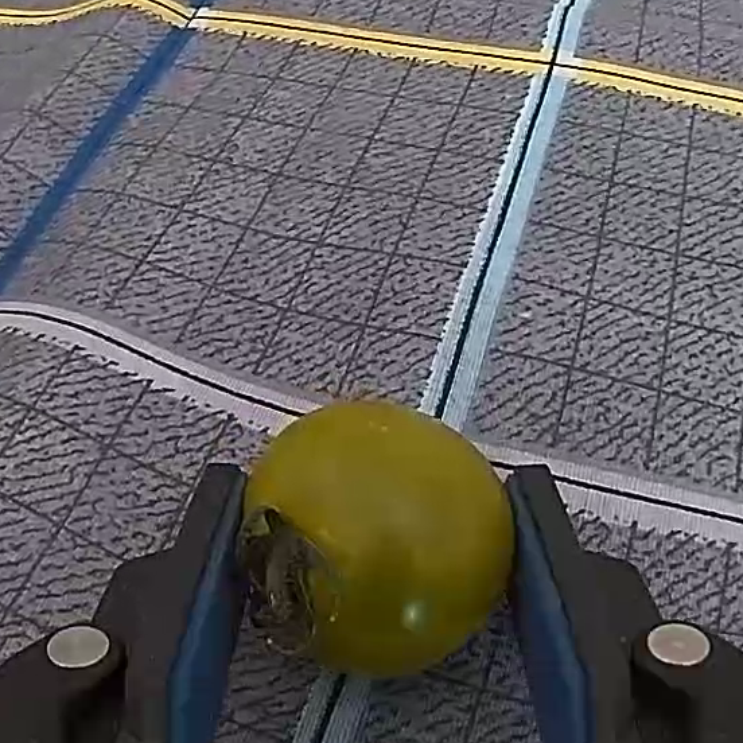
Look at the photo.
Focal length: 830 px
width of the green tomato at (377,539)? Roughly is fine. I'd put it at 33 mm.
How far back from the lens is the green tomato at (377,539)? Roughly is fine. Maybe 94 mm.
